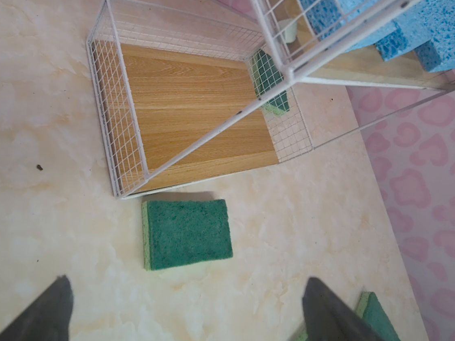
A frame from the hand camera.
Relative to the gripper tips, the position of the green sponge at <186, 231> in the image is higher.
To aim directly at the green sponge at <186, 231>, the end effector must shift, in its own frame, down.
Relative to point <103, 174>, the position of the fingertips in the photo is lower.
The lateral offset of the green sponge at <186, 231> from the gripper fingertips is 0.2 cm to the left.
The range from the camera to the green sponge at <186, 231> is 32.2 cm.
